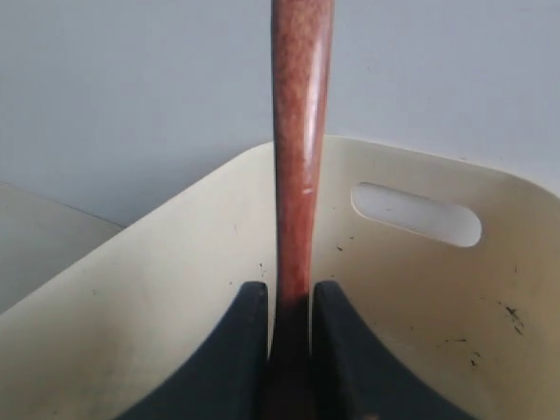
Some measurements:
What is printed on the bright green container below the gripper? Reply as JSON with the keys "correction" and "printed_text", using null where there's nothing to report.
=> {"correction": "The container is cream or beige, not bright green.", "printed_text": null}
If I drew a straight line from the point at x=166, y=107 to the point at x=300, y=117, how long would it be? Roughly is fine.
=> 28cm
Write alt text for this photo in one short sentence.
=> A gripper's dark fingers meet a long reddish-brown object above a cream-coloured container.
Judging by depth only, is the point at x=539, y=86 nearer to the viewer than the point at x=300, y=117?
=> no
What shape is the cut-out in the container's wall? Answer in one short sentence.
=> It is an elongated slot with rounded ends.
